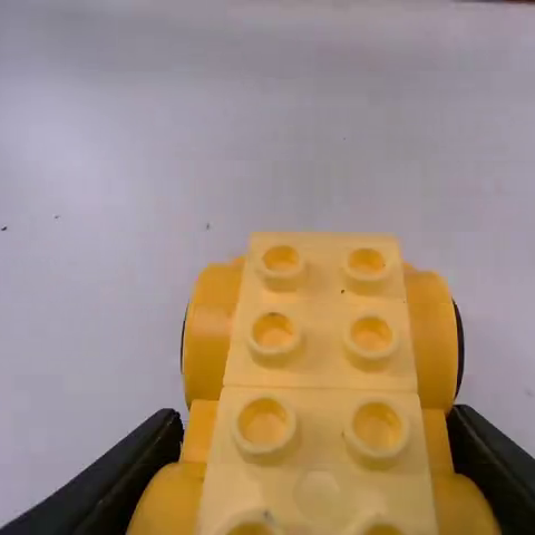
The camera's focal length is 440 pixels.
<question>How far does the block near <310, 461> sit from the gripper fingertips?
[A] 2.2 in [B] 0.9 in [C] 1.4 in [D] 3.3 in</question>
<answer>[C] 1.4 in</answer>
